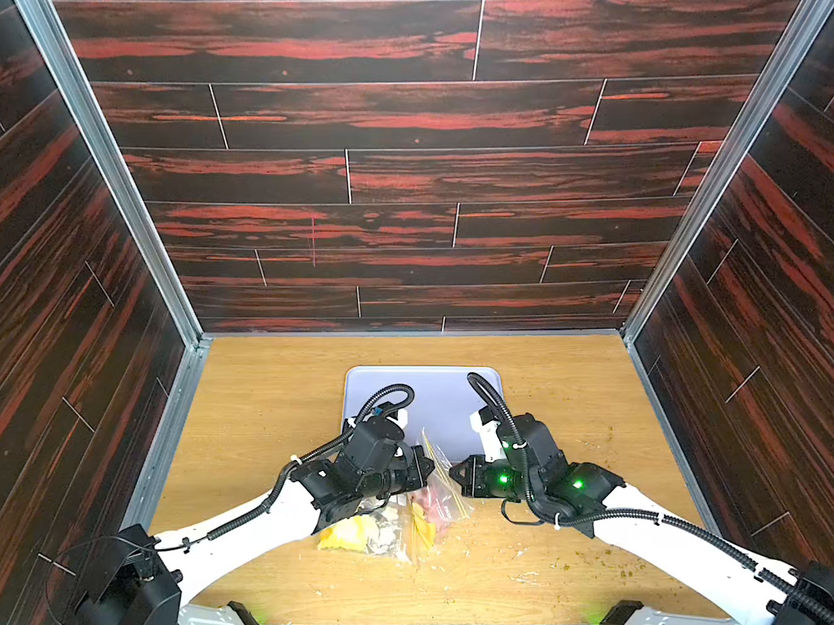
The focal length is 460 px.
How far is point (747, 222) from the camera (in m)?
0.848
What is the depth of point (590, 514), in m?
0.536
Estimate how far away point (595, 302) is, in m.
1.178
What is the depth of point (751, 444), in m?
0.838
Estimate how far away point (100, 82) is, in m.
0.783
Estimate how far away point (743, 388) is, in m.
0.853
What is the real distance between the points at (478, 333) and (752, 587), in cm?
87.5
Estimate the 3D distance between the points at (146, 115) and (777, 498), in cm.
129.7
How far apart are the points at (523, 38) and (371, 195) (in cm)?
36.4
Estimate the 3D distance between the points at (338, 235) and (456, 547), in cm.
68.8
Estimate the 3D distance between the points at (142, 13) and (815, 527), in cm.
132.3
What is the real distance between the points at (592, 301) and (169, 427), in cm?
109.6
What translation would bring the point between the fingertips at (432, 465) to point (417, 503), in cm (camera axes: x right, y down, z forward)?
-2.3, 7.6, 4.1
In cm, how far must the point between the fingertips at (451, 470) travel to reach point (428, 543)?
16.5
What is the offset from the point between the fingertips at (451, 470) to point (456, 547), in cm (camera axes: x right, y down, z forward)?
1.7, 16.1, 6.7
